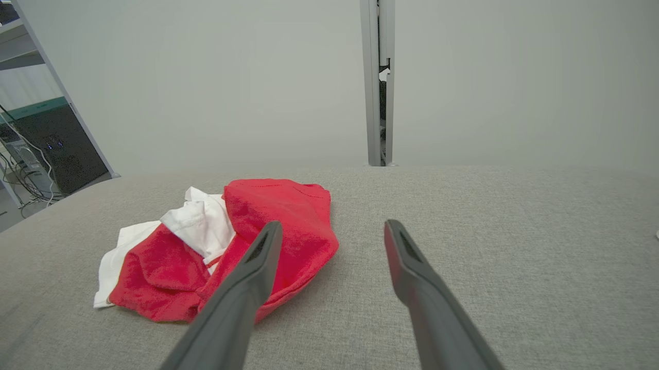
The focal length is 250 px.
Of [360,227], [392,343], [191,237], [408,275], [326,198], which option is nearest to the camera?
[408,275]

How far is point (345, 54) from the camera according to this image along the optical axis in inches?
22.97

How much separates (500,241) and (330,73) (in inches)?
21.27

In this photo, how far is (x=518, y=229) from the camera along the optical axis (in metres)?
0.25

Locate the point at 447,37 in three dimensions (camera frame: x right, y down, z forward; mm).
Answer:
(252, -358, 530)

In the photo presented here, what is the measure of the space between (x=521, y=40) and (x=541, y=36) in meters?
0.04

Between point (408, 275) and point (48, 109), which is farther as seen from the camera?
point (48, 109)

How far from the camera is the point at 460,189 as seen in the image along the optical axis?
326mm

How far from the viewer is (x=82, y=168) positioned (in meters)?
1.42

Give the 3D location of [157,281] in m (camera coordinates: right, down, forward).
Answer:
(-0.140, 0.063, 0.204)

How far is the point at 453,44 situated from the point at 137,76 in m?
0.83

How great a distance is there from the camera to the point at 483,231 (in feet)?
0.82

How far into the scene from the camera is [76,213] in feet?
1.37

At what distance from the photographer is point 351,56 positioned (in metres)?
0.58

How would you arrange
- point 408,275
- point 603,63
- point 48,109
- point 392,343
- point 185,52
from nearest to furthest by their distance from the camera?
point 408,275 < point 392,343 < point 603,63 < point 185,52 < point 48,109

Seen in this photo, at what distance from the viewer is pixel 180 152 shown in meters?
0.82

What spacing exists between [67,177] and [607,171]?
210.0 centimetres

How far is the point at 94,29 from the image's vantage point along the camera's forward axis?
65.3 cm

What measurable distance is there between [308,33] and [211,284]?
600mm

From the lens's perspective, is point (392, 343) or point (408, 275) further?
point (392, 343)

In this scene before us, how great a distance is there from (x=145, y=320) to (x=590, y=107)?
0.85 meters

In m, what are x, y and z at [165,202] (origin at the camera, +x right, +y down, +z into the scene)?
(-0.253, -0.004, 0.388)

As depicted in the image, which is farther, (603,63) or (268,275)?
(603,63)
